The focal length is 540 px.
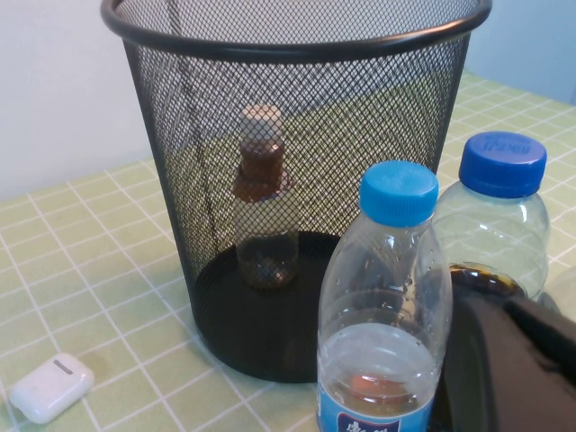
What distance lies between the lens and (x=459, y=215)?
300 mm

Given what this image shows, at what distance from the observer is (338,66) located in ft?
0.843

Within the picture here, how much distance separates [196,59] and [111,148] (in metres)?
0.487

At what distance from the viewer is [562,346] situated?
0.088m

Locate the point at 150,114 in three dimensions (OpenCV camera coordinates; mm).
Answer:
(-82, -67, 335)

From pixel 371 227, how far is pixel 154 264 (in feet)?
1.190

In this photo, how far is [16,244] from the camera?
23.16 inches

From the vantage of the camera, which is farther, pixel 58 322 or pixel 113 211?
pixel 113 211

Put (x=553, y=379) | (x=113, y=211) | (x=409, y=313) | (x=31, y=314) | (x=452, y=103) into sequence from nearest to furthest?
1. (x=553, y=379)
2. (x=409, y=313)
3. (x=452, y=103)
4. (x=31, y=314)
5. (x=113, y=211)

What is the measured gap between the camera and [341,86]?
0.883ft

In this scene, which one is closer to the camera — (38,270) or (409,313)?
(409,313)

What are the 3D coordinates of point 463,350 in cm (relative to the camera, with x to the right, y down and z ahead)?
(2.9, 2.1, 9.0)

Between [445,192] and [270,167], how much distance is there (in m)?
0.102

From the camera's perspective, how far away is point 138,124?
72.4 cm

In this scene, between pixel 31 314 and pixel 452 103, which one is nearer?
pixel 452 103

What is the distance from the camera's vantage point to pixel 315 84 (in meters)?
0.266

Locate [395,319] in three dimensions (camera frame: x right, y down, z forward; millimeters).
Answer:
(50, 43, 243)

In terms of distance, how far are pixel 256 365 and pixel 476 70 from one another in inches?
29.03

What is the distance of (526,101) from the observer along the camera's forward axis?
855 mm

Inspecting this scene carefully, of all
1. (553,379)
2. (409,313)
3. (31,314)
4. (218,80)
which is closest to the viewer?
(553,379)

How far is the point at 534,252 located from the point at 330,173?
119mm

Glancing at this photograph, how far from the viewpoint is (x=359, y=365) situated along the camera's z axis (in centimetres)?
25.7

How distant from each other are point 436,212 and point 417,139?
4.6cm
